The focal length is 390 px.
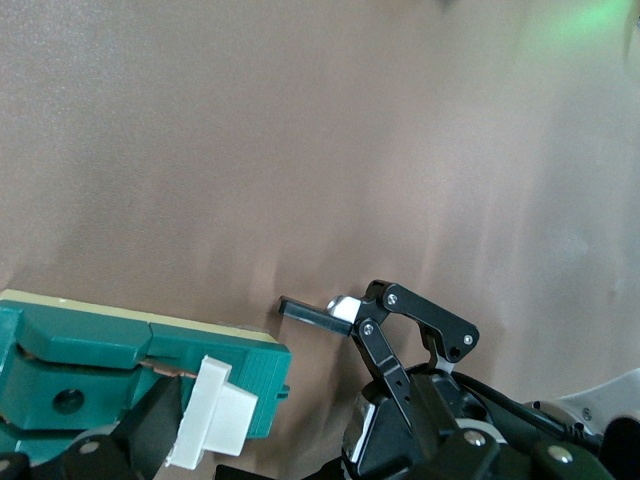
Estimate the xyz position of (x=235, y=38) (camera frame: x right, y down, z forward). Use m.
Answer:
(-0.043, -0.100, 0.188)

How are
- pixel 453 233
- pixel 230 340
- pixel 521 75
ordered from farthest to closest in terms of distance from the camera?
pixel 521 75 > pixel 453 233 > pixel 230 340

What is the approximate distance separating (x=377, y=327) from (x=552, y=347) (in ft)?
0.871

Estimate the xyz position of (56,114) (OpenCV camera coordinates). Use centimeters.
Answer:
(-10.7, -5.1, 15.4)

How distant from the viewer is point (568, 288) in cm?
38.4

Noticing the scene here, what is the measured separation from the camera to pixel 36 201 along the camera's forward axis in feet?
0.502

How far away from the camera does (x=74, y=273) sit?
162 millimetres

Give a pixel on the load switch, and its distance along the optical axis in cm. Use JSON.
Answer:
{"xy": [120, 359], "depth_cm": 13.6}

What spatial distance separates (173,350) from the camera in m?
0.154

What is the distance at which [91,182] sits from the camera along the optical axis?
0.162m

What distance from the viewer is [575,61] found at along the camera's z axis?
13.83 inches

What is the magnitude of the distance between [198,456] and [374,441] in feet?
0.339

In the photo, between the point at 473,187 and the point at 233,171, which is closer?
the point at 233,171

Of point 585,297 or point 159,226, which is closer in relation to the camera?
point 159,226

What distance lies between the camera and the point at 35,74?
14.9 cm

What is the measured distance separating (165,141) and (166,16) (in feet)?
0.181

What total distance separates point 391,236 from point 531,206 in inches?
6.40

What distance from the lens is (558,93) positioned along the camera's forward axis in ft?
1.123
